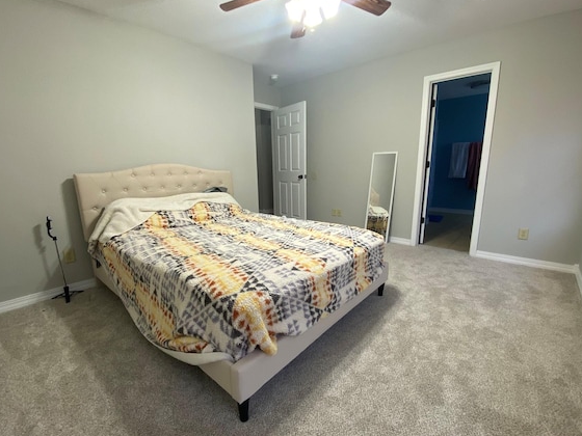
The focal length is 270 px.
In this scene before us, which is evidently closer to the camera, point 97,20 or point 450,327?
point 450,327

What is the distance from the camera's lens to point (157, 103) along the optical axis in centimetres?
280

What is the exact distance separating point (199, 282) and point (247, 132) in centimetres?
280

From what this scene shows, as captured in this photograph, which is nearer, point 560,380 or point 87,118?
point 560,380

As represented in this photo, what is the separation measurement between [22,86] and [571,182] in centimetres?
472

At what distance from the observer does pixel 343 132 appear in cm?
403

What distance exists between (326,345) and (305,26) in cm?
222

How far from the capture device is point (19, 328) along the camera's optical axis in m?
1.86

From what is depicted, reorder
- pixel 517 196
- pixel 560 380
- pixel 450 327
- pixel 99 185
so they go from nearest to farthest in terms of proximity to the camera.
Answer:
pixel 560 380 → pixel 450 327 → pixel 99 185 → pixel 517 196

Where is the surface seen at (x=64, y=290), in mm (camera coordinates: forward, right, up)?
(2233, -1878, -602)

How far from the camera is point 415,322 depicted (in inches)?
74.1

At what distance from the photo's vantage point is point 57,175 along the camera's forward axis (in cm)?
228

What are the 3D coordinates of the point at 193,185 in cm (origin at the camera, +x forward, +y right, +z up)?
(307, -109, 36)

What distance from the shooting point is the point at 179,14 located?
241 cm

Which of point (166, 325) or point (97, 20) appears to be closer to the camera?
point (166, 325)

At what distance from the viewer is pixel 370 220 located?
12.8ft

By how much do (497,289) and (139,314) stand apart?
278 centimetres

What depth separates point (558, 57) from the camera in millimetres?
2560

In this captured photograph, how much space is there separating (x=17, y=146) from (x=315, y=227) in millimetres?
2390

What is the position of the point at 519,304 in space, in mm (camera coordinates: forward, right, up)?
(2087, 1735, -664)

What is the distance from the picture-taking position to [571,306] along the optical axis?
204cm

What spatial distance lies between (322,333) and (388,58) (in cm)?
341

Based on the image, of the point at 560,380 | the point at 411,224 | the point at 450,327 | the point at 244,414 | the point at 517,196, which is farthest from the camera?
the point at 411,224
